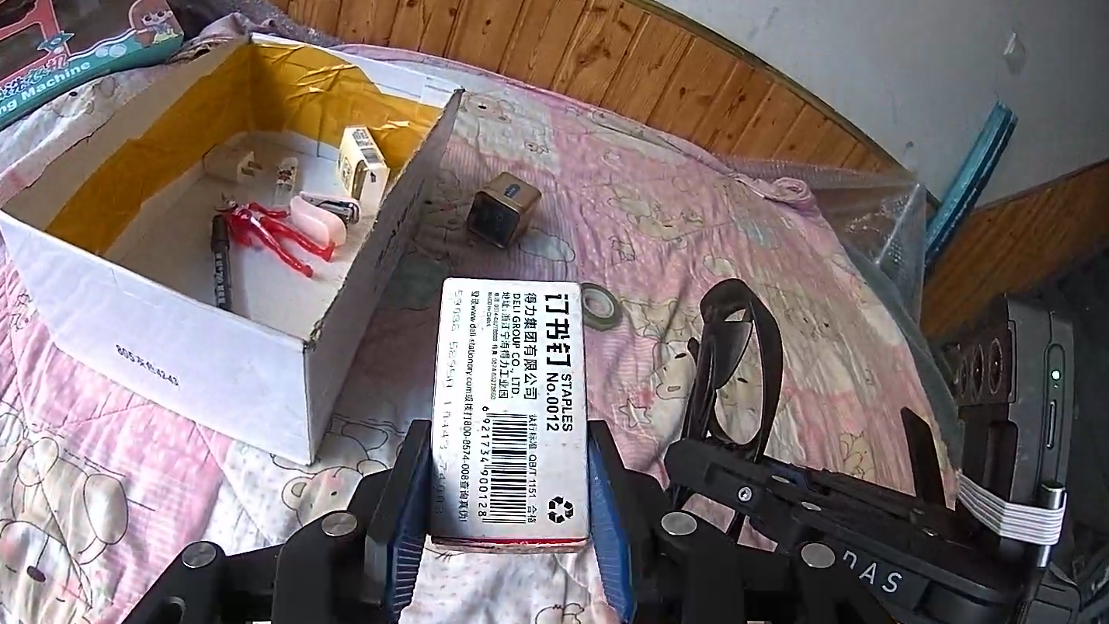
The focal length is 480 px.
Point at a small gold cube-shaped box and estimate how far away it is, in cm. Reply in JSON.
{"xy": [502, 218], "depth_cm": 42.9}
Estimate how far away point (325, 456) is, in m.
0.26
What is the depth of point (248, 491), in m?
0.23
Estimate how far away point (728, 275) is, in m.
0.56
